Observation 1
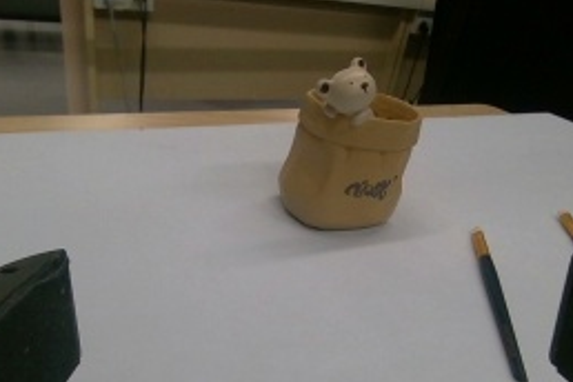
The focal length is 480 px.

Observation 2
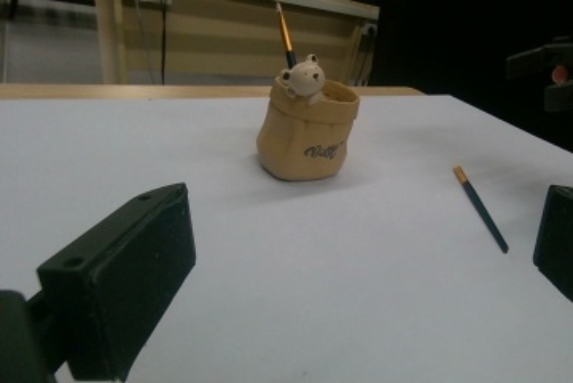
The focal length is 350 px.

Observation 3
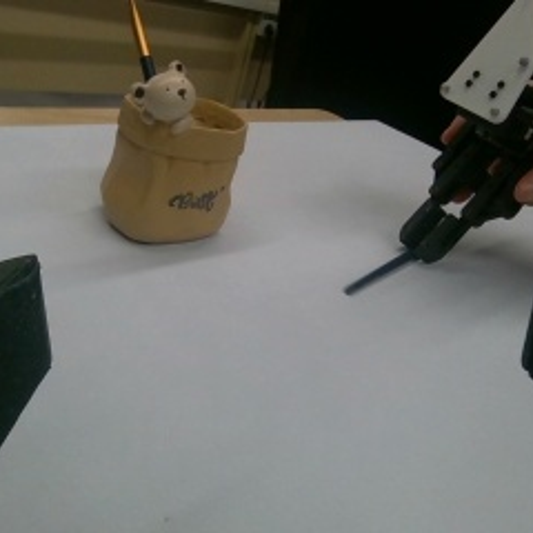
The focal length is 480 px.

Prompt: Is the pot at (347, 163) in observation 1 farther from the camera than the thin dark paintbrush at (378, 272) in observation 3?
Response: no

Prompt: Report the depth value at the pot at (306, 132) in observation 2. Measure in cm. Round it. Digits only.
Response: 28

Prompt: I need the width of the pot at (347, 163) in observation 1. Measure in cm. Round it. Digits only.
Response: 7

